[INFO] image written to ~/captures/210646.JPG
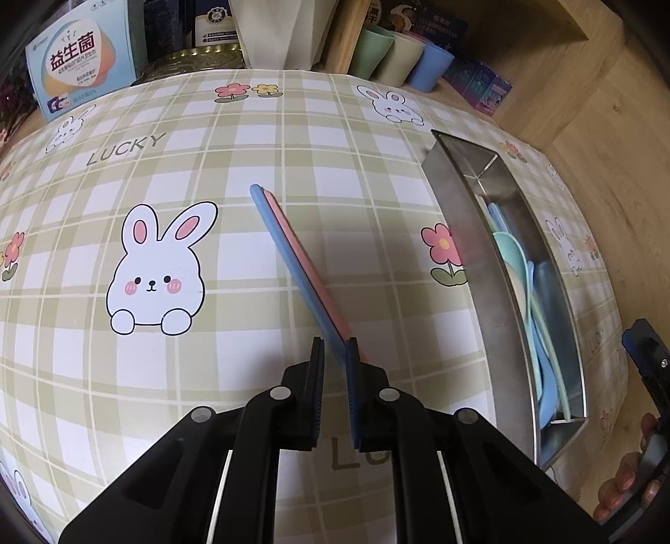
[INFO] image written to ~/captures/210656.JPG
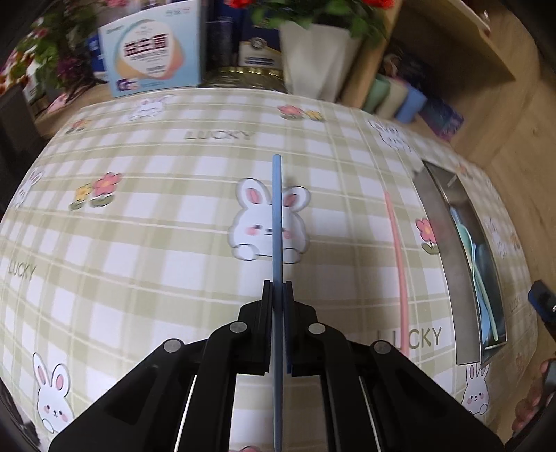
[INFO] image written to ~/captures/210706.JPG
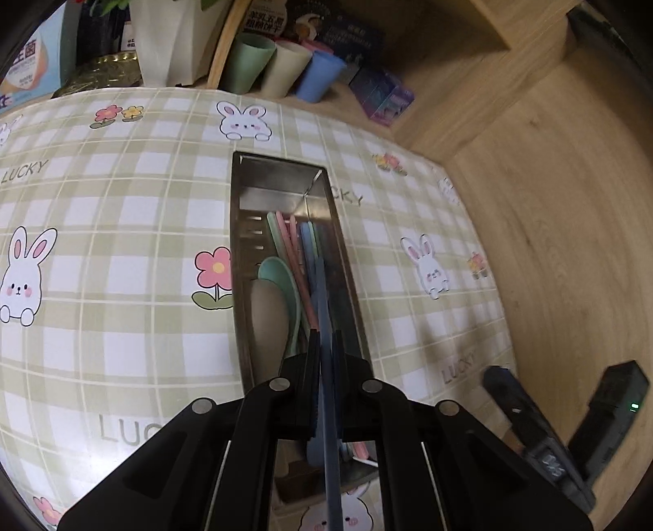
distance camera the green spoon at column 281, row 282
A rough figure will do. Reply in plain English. Approximately 0.19 metres.
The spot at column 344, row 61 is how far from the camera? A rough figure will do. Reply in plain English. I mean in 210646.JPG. It's 0.27 metres away.
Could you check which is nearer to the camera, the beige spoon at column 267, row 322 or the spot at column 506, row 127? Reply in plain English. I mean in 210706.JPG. The nearer one is the beige spoon at column 267, row 322.
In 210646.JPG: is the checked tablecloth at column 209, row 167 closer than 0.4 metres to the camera yep
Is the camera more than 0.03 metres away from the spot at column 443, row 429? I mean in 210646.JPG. yep
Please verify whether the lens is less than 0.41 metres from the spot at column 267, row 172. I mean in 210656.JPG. yep
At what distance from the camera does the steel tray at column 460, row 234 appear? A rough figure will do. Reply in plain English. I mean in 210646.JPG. Estimated at 0.18 metres.
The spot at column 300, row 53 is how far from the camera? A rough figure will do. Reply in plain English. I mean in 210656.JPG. I'd estimate 0.30 metres.
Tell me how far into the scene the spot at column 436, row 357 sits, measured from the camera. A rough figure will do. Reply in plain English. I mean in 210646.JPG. Close to 0.15 metres.
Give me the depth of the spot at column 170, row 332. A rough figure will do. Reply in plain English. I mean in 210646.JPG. Roughly 0.12 metres from the viewpoint.
